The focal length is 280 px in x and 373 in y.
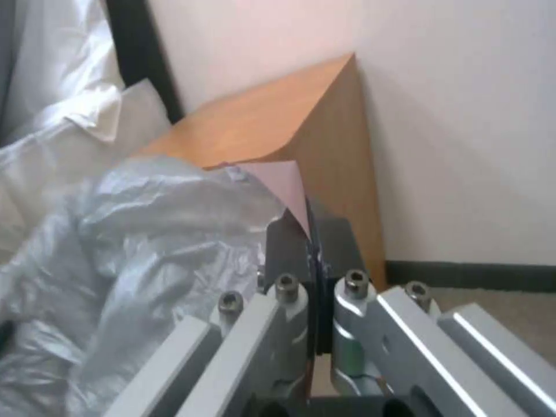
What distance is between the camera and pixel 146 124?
67.2cm

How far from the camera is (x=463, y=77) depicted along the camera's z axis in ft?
1.58

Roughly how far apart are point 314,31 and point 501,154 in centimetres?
38.7

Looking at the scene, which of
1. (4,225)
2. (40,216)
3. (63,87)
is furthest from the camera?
(63,87)

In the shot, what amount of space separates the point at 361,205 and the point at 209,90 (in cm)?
43.7

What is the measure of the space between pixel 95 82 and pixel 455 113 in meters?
0.72

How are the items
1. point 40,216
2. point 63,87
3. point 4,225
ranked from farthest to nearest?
point 63,87 > point 40,216 > point 4,225

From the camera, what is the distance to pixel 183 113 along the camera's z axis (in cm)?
77.4

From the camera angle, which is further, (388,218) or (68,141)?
(388,218)

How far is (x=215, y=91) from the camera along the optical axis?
704mm

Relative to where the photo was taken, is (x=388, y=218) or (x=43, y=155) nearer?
(x=43, y=155)

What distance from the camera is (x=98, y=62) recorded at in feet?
1.95

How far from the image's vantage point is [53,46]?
22.39 inches

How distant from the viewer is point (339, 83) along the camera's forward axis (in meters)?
0.45

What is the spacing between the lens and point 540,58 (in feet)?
1.42

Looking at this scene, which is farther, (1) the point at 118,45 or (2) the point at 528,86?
(1) the point at 118,45

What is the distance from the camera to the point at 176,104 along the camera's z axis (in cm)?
75.8

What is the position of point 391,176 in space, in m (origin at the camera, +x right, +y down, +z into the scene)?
(0.245, -0.050, 0.610)

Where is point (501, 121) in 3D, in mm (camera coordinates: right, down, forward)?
(389, -113, 485)

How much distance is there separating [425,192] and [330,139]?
0.30m

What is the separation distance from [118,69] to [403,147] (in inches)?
25.18

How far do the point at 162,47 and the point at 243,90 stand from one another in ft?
0.78

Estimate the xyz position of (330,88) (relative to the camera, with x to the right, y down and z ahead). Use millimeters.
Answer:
(76, -131, 413)
